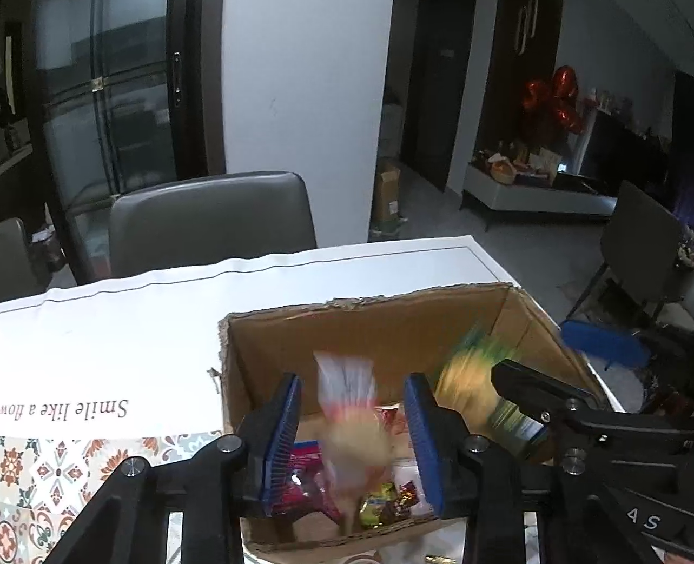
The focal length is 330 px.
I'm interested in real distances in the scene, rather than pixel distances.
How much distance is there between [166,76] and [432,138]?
7.945 ft

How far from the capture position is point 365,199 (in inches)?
55.16

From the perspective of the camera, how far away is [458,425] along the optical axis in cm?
8.5

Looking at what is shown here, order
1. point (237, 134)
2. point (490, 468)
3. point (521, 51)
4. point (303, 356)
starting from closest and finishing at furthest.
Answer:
point (490, 468)
point (303, 356)
point (237, 134)
point (521, 51)

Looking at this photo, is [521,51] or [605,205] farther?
[605,205]

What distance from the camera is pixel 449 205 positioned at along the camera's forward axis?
2529 mm

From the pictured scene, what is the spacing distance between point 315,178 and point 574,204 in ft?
7.55

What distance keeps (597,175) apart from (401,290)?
11.145ft

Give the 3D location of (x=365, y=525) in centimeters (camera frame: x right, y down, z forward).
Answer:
(1.4, 19.2, 21.2)

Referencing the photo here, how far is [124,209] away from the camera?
1.549ft

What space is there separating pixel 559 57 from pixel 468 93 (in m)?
0.91

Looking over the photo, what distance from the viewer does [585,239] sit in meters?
2.38

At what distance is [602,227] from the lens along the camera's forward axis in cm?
265.2

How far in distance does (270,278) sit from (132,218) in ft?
0.91

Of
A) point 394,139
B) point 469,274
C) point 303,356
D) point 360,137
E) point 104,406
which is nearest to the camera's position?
point 303,356

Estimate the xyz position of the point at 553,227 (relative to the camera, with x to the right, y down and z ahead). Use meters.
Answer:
(1.780, -0.493, 2.454)

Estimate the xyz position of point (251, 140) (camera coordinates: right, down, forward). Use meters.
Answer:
(-0.349, -0.517, 1.103)

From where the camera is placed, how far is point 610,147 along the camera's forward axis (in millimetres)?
2356

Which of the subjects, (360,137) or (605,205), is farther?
(605,205)

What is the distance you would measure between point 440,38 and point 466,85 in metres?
0.66

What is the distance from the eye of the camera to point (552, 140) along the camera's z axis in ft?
6.87

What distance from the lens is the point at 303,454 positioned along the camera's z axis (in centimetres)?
23.7

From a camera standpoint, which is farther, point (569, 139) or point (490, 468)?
point (569, 139)
